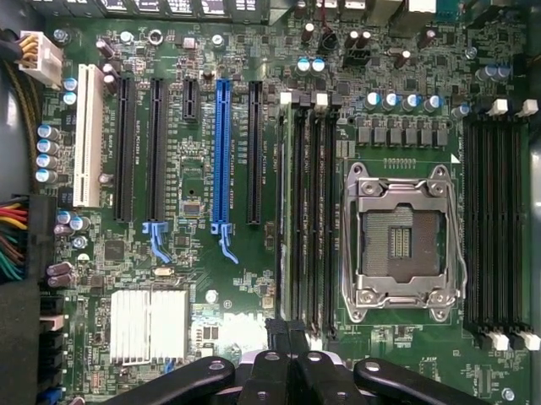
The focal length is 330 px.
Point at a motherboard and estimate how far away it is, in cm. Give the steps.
Position in the image: (316, 168)
Edge pixels: (57, 202), (527, 202)
Size in pixels = 527 - 57 = 470 px
Actual size: about 30.7 cm
Distance from the camera = focal length * actual size / size in pixels = 330 * 30.7 / 470 = 21.6 cm
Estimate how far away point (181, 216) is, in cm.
21.3
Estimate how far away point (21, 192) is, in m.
0.201
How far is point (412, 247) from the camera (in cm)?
21.7
